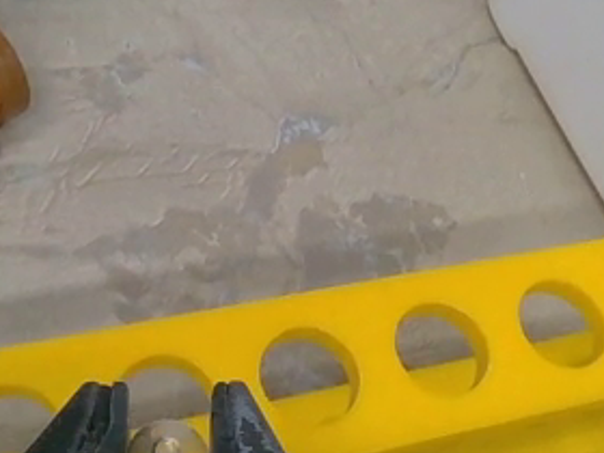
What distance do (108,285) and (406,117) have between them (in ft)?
0.443

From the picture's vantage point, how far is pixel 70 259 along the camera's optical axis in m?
0.295

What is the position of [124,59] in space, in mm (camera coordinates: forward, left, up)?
(340, 66, 61)

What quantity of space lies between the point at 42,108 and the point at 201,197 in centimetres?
6.5

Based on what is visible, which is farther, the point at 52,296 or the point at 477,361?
the point at 52,296

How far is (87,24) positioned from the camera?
34.4 cm

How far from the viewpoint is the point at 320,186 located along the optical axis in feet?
1.096

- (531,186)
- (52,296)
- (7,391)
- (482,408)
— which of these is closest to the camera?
(7,391)

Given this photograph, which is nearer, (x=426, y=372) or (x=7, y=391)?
(x=7, y=391)

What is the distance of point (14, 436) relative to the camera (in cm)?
18.6

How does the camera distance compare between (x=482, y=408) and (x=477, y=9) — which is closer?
(x=482, y=408)

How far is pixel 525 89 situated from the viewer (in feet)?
1.256

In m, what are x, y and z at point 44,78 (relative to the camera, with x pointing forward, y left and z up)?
(0.327, 0.093, 0.053)

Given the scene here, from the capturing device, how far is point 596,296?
226 millimetres

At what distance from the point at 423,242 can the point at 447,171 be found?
34 millimetres

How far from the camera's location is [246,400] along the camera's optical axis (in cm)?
13.4

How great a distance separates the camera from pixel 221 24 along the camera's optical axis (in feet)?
1.182

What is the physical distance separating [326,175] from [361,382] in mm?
146

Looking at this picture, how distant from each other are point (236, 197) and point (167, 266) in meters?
0.037

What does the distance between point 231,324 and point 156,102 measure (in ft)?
0.507

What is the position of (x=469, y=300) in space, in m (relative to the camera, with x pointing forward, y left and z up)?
(0.217, -0.038, -0.017)

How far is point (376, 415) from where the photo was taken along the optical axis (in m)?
0.197

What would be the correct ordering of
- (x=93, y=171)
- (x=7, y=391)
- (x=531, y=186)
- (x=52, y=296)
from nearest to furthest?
1. (x=7, y=391)
2. (x=52, y=296)
3. (x=93, y=171)
4. (x=531, y=186)
